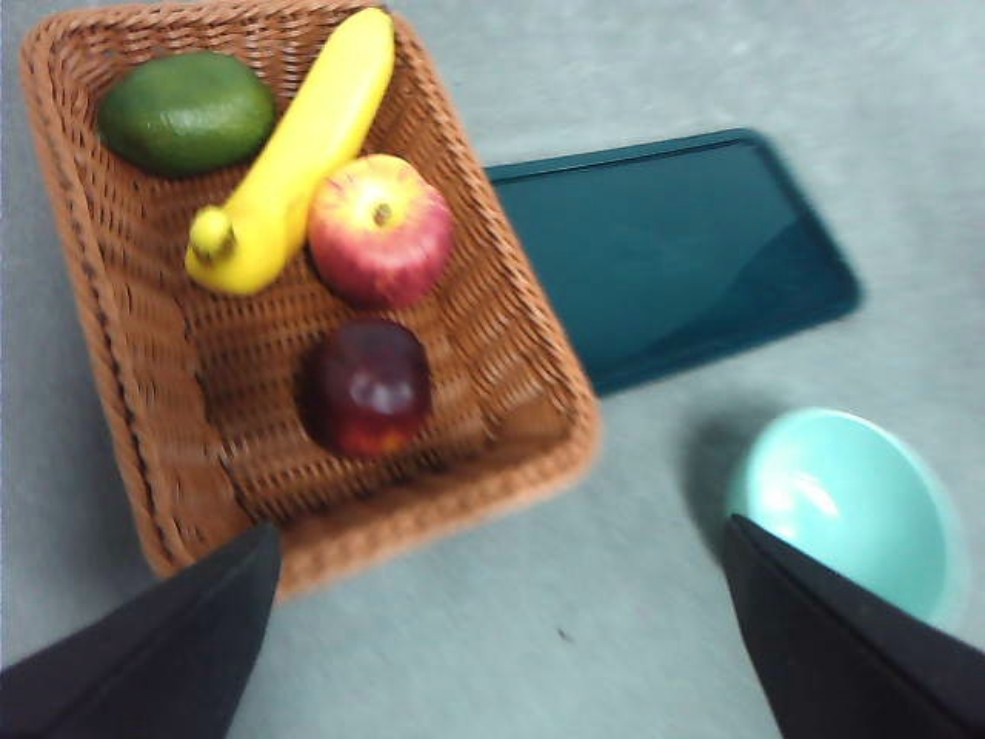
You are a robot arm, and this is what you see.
Query: If I nudge the red apple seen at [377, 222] away from the green fruit seen at [190, 114], which way does it travel in the photo, right or left?
Result: right
Query: If the robot turns its camera a little to the right, does the green fruit seen at [190, 114] move toward the middle of the view?
Result: no
Query: If the two vertical halves of the frame changed places, would the yellow banana be found to the right of the centre line?
Result: yes
Query: Pushed sideways the long way to the frame's border, which border does the bowl seen at [825, 481] hit, right or left?
Result: left
